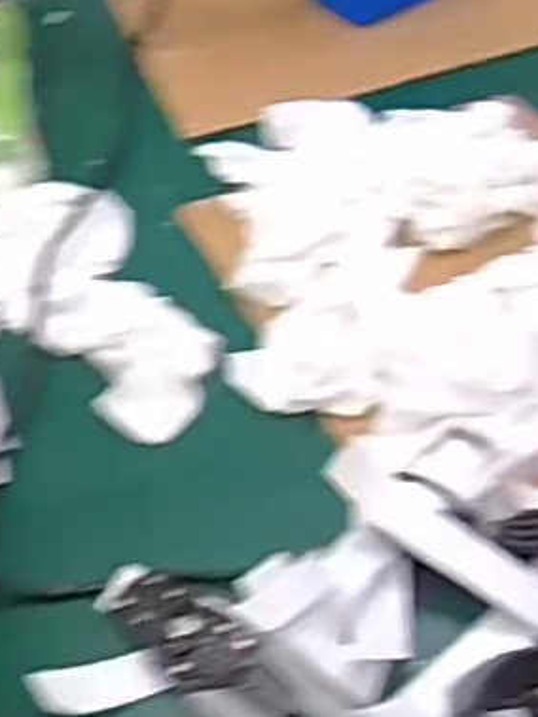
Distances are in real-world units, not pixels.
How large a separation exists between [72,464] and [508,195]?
12.76 inches

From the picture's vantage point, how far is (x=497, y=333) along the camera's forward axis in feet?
2.109

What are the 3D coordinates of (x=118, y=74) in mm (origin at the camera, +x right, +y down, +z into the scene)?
(-120, -228, 954)

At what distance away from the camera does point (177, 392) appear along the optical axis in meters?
0.669

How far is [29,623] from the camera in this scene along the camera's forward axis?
0.565 meters

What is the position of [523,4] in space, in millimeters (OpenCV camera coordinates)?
(203, -282, 916)

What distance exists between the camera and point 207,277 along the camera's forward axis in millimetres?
741

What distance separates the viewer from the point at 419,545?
545 mm

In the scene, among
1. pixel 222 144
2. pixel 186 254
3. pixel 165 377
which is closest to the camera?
pixel 165 377

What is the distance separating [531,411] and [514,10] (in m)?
0.426

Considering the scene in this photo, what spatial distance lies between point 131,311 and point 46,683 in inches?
10.36

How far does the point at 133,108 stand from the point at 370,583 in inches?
19.69

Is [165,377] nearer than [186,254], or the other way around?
[165,377]

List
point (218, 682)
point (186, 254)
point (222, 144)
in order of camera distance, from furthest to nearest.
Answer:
1. point (222, 144)
2. point (186, 254)
3. point (218, 682)

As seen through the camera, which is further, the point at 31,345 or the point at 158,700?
the point at 31,345

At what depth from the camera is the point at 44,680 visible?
51.9 centimetres

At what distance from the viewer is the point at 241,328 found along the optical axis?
27.21 inches

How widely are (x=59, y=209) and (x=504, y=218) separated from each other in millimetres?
298

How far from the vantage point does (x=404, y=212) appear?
743 mm

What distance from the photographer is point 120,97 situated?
92.8 cm

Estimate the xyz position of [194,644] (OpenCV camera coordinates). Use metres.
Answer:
(-0.034, 0.131, 0.535)

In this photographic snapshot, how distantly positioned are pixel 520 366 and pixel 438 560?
0.441 ft
